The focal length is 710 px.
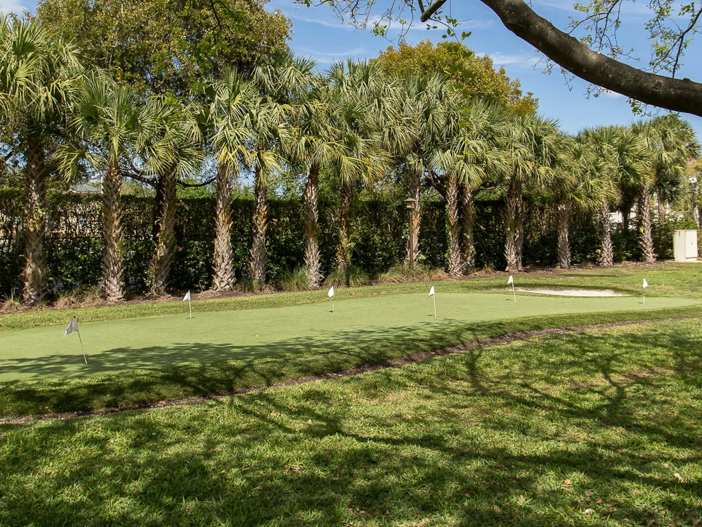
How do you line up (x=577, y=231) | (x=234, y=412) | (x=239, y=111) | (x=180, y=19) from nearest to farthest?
(x=234, y=412), (x=239, y=111), (x=180, y=19), (x=577, y=231)

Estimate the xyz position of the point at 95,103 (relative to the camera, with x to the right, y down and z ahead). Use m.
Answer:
(-4.63, -2.91, 13.03)

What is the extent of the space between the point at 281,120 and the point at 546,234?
12741 mm

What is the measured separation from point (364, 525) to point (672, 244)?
2810 cm

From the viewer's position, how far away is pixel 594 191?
75.7ft

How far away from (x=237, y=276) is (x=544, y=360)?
11.0 m

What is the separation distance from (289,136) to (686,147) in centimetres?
2165

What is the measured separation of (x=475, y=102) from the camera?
855 inches

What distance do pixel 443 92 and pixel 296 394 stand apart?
1496cm

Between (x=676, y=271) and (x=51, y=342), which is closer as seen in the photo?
(x=51, y=342)

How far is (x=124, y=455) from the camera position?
4.26 metres

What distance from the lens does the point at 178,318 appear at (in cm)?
1099

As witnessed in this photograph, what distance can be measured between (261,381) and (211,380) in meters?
0.42

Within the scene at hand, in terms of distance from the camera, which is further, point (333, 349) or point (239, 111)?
point (239, 111)

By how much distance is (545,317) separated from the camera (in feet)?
31.8

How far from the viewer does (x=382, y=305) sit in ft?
39.7

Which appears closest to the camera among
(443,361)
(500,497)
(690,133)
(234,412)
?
(500,497)

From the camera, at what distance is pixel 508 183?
21.6 meters

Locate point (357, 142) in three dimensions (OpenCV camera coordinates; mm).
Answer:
(158, -2792, 16271)

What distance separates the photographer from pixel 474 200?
75.5 feet

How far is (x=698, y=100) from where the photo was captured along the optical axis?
9.21 feet

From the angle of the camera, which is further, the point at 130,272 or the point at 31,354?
the point at 130,272

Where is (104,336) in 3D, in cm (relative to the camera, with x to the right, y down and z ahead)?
(-306, 91, 891)
